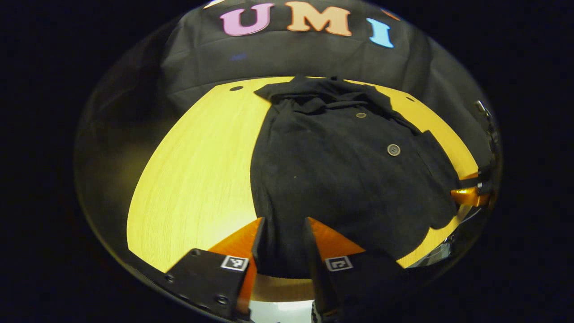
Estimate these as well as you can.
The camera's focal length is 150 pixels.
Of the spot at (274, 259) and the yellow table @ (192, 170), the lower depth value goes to the spot at (274, 259).
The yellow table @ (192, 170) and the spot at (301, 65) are 0.75 meters apart.
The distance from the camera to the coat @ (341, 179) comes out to 0.15 meters.
